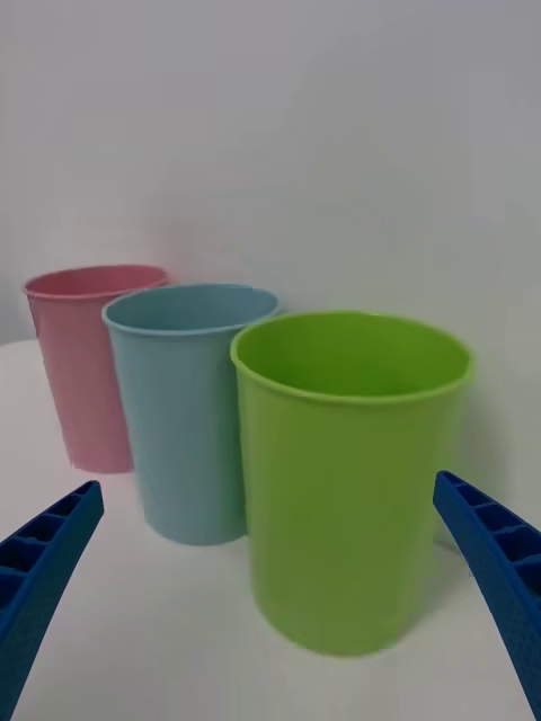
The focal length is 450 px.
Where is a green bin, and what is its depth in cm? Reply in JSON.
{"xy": [351, 484], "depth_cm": 26.5}
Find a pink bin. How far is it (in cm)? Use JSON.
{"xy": [85, 372], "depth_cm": 48.1}
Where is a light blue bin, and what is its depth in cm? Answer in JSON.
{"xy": [186, 417], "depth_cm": 37.1}
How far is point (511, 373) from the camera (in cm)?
33.6
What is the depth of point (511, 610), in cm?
9.1
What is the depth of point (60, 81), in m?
0.589
